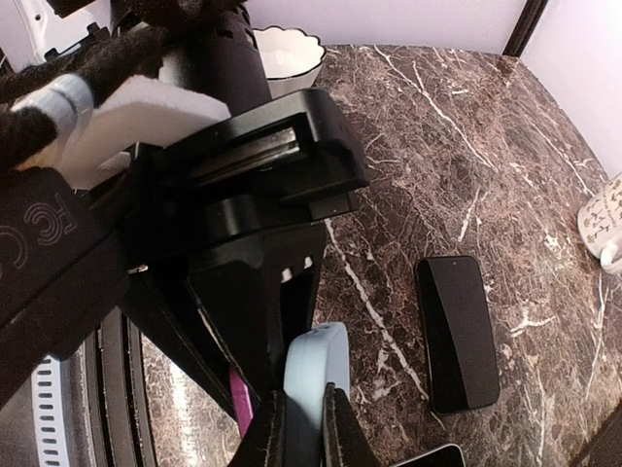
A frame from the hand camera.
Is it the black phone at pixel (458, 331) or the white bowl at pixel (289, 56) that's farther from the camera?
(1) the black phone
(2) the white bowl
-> 2
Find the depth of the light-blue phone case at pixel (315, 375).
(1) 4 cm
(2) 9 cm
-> 2
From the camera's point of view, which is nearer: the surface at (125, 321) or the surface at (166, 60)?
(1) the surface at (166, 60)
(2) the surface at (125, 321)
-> 1
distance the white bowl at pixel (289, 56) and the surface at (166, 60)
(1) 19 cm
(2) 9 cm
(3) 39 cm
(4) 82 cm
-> 3
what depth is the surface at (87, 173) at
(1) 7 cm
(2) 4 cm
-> 1
